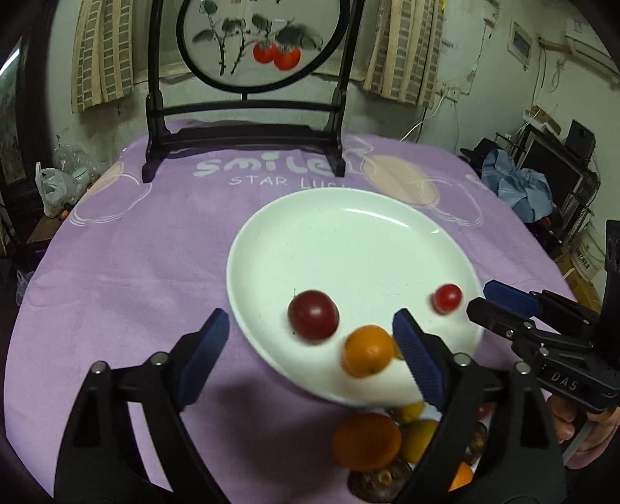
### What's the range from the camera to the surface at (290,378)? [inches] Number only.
5.2

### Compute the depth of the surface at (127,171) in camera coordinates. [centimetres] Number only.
32.4

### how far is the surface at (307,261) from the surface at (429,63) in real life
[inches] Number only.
39.3

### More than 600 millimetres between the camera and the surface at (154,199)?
No.

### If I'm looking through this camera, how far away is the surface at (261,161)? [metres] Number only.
0.387

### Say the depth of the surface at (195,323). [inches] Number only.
7.0

